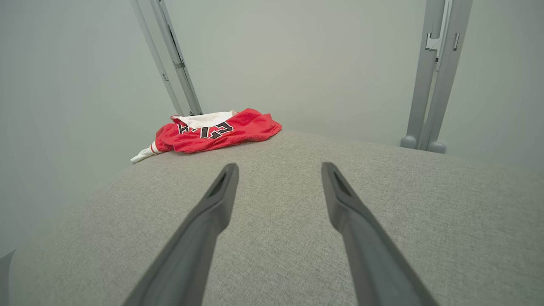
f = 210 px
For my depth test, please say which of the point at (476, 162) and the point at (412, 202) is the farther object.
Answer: Probably the point at (476, 162).
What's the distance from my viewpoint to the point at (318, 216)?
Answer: About 23.5cm.
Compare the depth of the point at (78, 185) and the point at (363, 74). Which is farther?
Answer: I'd go with the point at (78, 185).
